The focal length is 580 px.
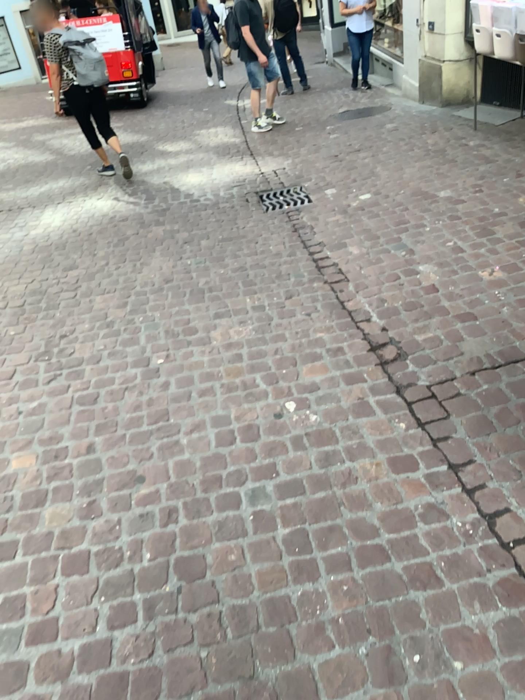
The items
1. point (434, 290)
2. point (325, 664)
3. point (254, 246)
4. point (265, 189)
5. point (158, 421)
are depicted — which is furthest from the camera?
point (265, 189)

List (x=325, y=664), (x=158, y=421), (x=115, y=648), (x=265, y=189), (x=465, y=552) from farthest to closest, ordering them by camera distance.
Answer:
(x=265, y=189)
(x=158, y=421)
(x=465, y=552)
(x=115, y=648)
(x=325, y=664)

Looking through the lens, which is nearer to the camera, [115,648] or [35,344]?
[115,648]

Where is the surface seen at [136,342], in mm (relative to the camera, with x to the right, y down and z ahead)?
(-607, -3, 2850)

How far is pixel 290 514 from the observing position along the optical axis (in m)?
1.85

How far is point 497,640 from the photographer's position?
1440 mm

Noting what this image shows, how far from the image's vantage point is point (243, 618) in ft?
5.10

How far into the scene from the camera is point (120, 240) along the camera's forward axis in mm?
4062

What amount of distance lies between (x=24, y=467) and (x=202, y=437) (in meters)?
0.66

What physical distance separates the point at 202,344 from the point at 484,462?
4.50 feet

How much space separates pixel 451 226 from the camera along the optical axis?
3484 mm

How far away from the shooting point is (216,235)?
3.96 m

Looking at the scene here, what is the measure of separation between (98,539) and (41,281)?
2.21 metres

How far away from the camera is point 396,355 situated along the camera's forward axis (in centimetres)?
250

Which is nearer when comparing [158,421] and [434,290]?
[158,421]

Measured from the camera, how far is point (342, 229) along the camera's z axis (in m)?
3.76

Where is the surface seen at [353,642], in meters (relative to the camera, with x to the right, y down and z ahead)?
(0.23, 0.75, 1.47)

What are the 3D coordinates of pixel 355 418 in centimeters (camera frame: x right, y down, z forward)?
(35, 29, 220)

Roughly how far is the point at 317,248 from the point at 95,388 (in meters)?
1.67

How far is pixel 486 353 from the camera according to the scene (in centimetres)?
239

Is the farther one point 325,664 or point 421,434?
point 421,434

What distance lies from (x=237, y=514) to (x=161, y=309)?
1515 mm

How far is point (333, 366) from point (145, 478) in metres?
0.93
